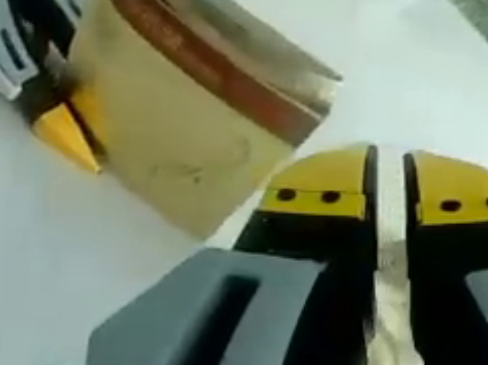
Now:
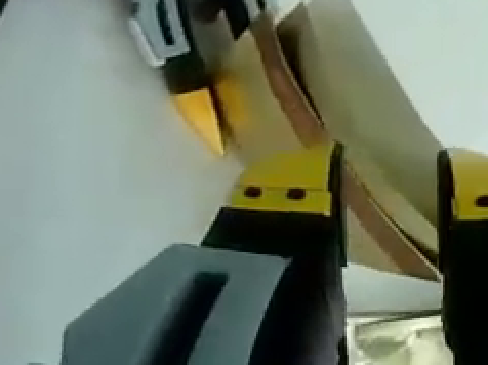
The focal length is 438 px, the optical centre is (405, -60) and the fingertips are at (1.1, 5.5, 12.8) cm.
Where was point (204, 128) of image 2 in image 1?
[73, 146]
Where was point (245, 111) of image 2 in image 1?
[104, 118]
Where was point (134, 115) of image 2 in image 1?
[5, 152]
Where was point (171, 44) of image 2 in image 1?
[22, 68]
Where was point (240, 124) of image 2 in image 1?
[104, 132]
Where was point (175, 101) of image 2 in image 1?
[36, 129]
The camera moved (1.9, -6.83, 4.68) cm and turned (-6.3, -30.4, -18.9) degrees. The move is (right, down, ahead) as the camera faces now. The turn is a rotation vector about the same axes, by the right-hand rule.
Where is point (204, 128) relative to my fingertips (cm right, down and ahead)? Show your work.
Match in image 1: (73, 146)
Lens distortion: too large to triangulate
Depth ≈ 21.7 cm
Right of the camera ≈ -11.7 cm
Down from the camera ≈ 10.9 cm
From the fingertips = (right, down, depth) - fingertips = (-11.7, 10.9, 21.7) - (1.1, 5.5, 12.8) = (-12.8, 5.4, 8.9) cm
Between the fingers? no
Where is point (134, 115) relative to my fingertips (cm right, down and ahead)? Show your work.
Match in image 1: (5, 152)
Lens distortion: too large to triangulate
Depth ≈ 20.9 cm
Right of the camera ≈ -16.2 cm
Down from the camera ≈ 10.5 cm
From the fingertips = (right, down, depth) - fingertips = (-16.2, 10.5, 20.9) - (1.1, 5.5, 12.8) = (-17.3, 5.0, 8.1) cm
Between the fingers? no
